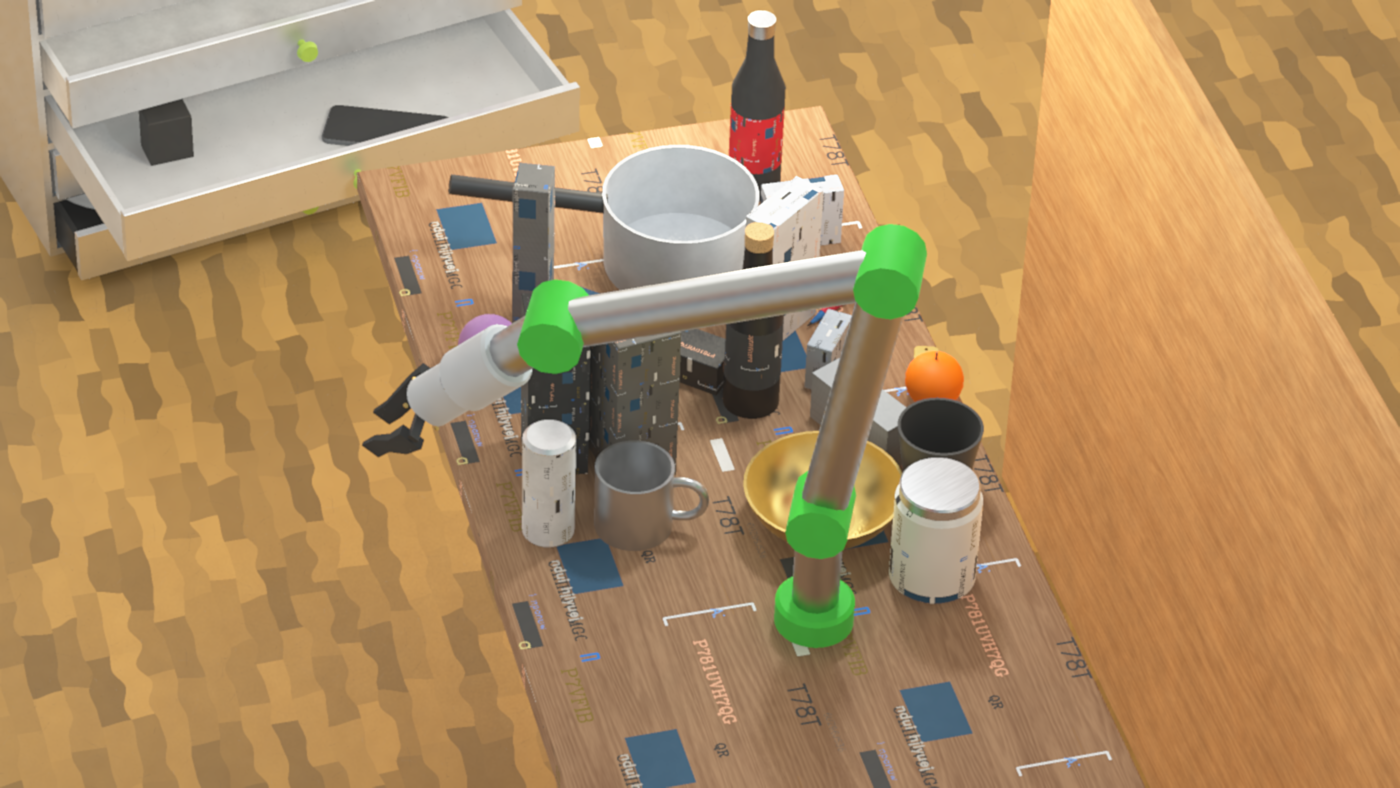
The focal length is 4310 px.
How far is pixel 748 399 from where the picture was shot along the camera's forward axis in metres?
4.533

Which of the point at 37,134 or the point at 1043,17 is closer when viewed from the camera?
the point at 37,134

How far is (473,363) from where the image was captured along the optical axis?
13.470 ft

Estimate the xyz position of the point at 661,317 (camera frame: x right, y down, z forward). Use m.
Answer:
(-0.036, -0.071, 4.031)

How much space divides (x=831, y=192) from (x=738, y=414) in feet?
1.034

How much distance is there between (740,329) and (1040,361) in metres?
0.833

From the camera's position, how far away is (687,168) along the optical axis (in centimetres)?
476.1

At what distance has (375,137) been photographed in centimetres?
561.8

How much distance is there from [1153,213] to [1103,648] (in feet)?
2.145

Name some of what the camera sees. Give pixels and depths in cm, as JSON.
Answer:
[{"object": "mug", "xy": [639, 496], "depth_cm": 434.4}, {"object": "can", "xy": [548, 483], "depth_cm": 432.9}]

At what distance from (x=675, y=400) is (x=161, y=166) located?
1.375 metres

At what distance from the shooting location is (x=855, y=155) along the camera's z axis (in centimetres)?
594.0

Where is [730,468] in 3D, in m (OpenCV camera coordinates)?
(0.032, 0.078, 4.491)

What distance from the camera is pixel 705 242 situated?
181.99 inches

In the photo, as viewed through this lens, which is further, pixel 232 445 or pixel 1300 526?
pixel 232 445

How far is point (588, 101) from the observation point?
19.728 ft

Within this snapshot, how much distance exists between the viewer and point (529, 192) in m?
4.522
